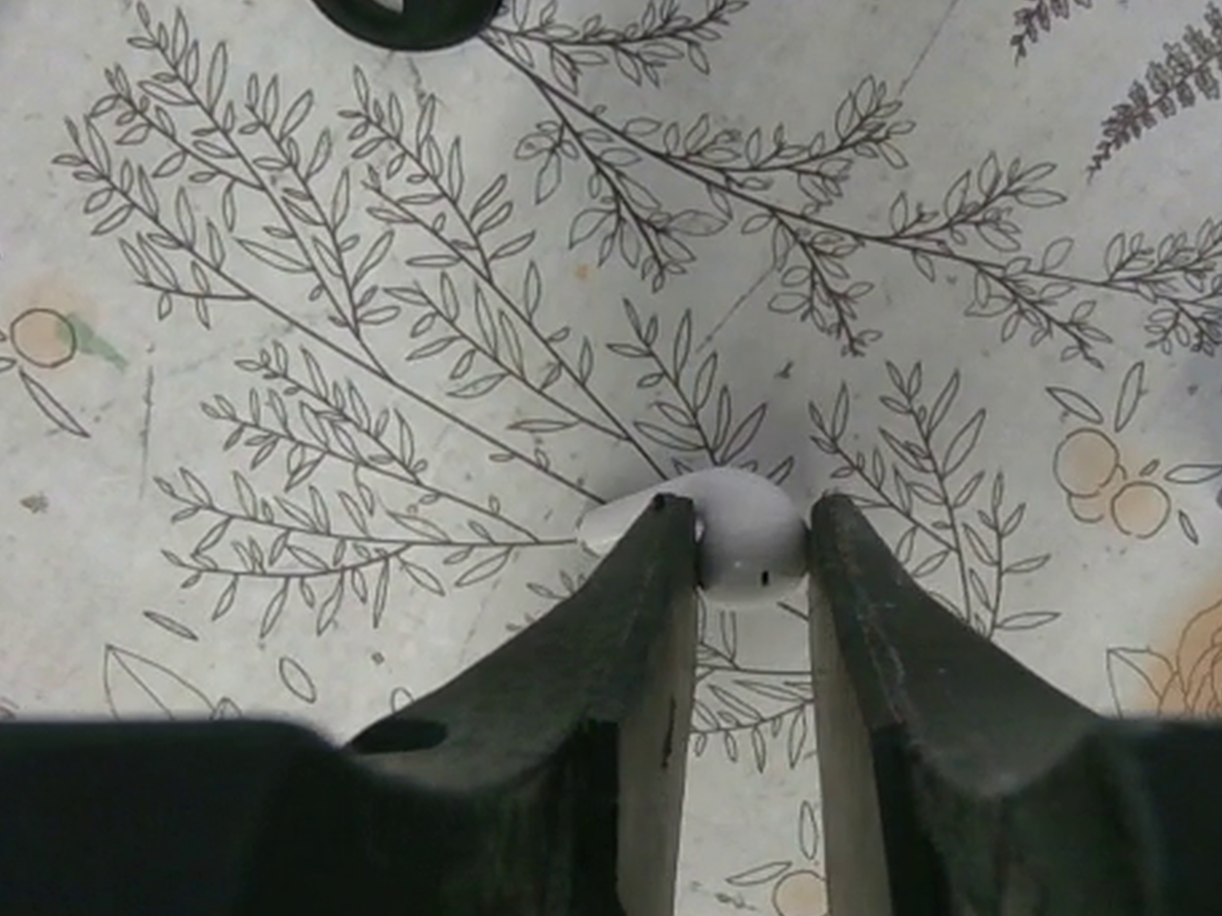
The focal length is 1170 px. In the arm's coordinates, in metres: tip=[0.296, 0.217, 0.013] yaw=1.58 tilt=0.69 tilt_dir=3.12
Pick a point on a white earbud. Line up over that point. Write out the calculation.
White earbud: at (737, 506)
Going straight down, the gripper lands at: (751, 521)
Offset right in the image ~ -0.002 m
Offset up in the image ~ 0.003 m
Image right, in the arm's axes = (cos(yaw), sin(yaw)) = (cos(1.58), sin(1.58)) = (-0.009, 1.000)
Image up, in the arm's axes = (-sin(yaw), cos(yaw)) = (-1.000, -0.009)
Move = offset right * image right + offset up * image up = -0.002 * (-0.009, 1.000) + 0.003 * (-1.000, -0.009) = (-0.003, -0.002) m
New position = tip + move = (0.296, 0.217) + (-0.003, -0.002) = (0.293, 0.215) m
Distance to move = sqrt((-0.003)**2 + (-0.002)**2) = 0.004 m
Lined up before the move (within 0.02 m)? 0.004 < 0.02, so yes
